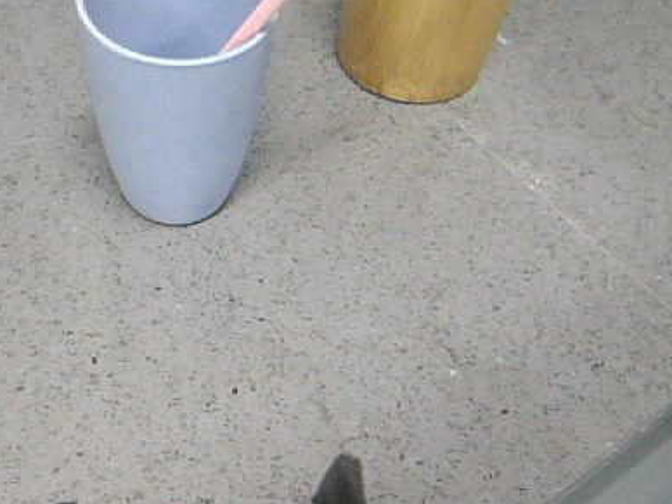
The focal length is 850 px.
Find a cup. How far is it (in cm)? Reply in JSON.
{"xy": [177, 104], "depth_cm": 32.4}
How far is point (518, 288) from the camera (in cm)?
39.6
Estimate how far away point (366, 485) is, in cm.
34.2
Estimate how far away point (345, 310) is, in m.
0.39
